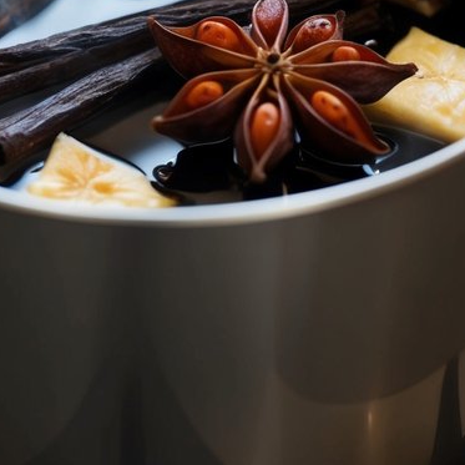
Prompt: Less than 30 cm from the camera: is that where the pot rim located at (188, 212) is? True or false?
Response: false

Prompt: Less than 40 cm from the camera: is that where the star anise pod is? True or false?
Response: false

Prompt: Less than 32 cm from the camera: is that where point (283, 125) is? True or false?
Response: false

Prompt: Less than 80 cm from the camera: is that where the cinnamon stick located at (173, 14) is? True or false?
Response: true

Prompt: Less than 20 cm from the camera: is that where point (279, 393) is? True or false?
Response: false

